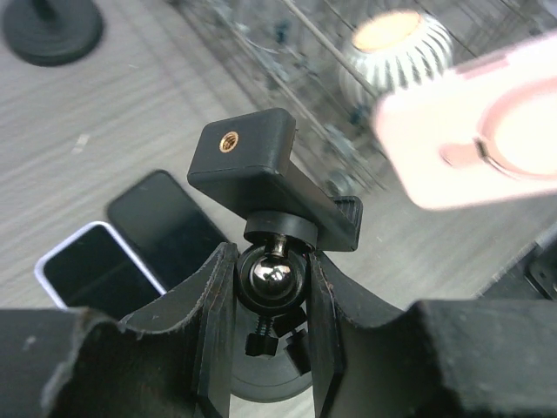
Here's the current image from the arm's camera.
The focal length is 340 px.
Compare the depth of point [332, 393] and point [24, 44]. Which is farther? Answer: point [24, 44]
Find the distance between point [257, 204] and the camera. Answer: ~11.5 cm
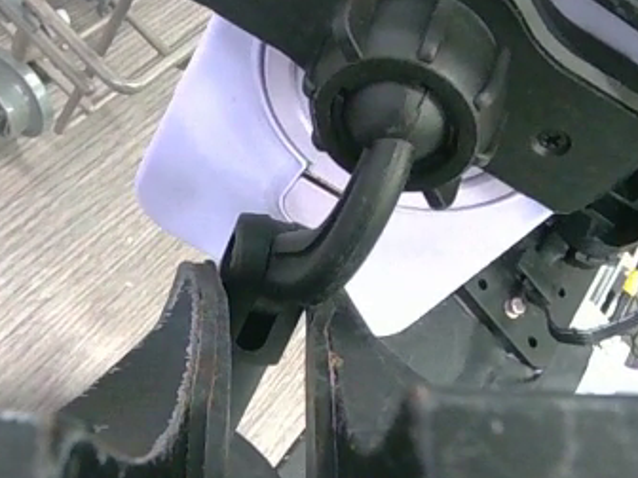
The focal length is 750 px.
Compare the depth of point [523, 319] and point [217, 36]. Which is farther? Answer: point [523, 319]
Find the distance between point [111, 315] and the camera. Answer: ~28.5 cm
